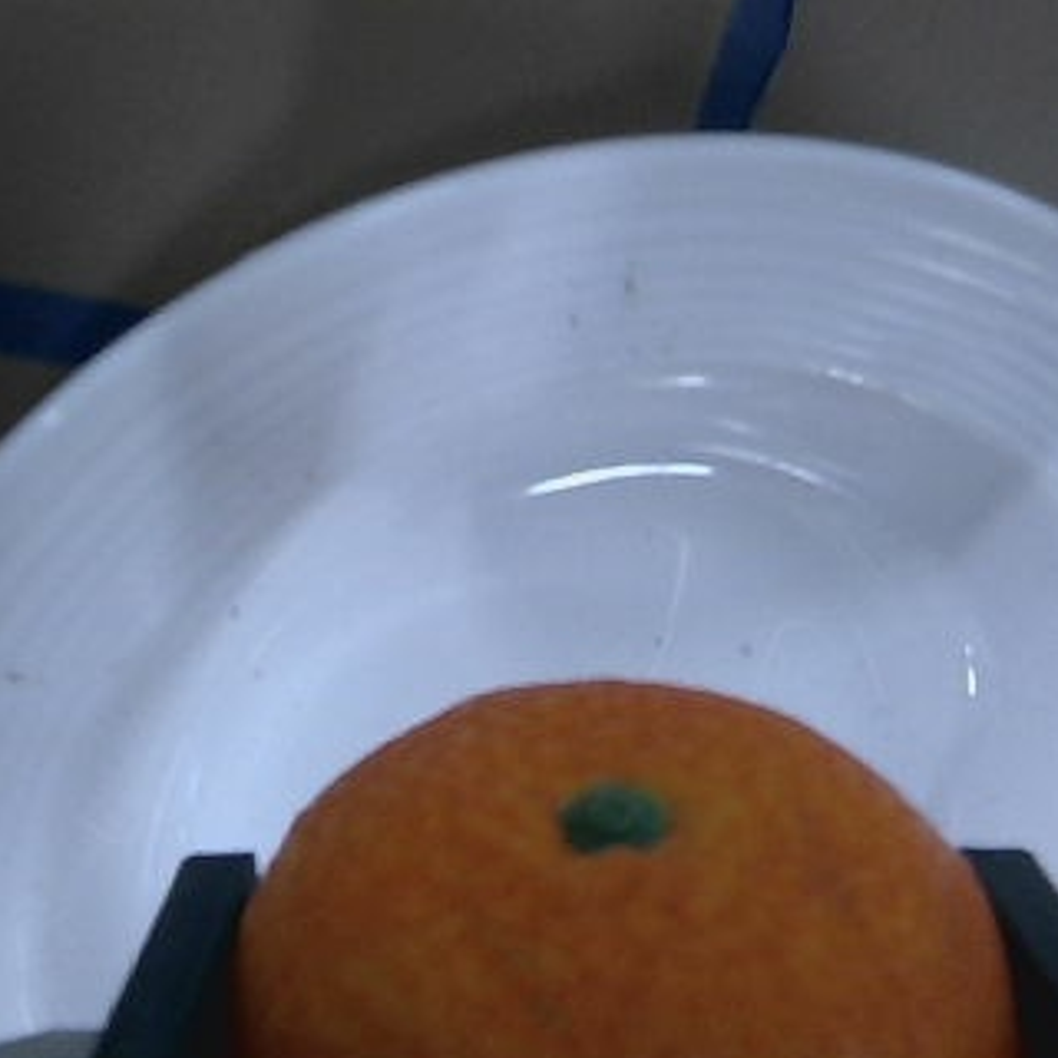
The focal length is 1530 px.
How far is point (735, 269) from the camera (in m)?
0.18
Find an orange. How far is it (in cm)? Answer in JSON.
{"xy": [593, 920], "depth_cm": 12.3}
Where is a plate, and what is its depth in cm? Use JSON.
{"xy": [821, 431], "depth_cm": 20.4}
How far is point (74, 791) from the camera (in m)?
0.19
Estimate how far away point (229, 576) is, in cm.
18.8
